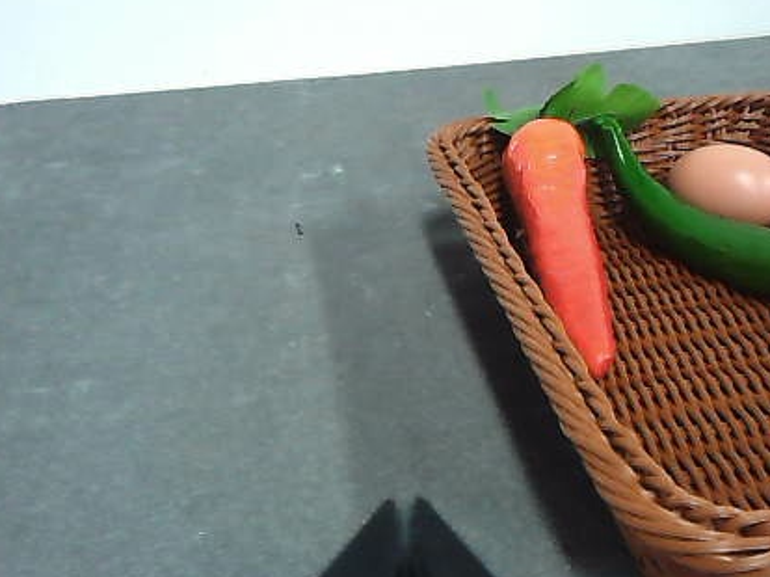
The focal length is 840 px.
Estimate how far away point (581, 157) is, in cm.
39.4
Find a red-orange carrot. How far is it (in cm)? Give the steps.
Location: (564, 235)
Endpoints: (531, 255), (597, 244)
Span in the image = √((597 − 531)² + (255 − 244)²) = 67 px
Real span ≈ 2.8 cm
Depth = focal length × real span ÷ span in the image = 840 × 2.8 ÷ 67 = 35.1 cm
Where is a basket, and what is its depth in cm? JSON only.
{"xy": [765, 412], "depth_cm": 31.5}
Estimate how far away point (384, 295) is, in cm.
41.9
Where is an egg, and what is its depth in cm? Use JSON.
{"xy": [731, 181], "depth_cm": 40.4}
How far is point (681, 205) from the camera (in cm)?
40.2
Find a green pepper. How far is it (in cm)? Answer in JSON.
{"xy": [746, 244], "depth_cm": 37.1}
